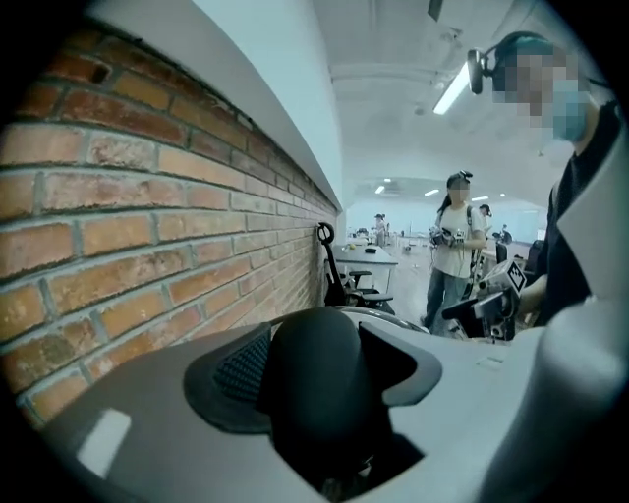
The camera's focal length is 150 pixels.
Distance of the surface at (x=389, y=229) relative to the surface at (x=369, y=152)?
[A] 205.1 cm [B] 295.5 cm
B
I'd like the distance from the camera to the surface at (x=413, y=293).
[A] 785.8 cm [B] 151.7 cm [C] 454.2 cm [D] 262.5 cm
D
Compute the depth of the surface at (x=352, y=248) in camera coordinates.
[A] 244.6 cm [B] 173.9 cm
A
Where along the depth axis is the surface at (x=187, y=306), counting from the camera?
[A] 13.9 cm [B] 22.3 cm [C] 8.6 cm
B
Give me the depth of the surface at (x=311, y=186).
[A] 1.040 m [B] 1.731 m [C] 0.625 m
A
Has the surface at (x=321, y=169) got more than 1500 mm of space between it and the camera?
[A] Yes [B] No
B
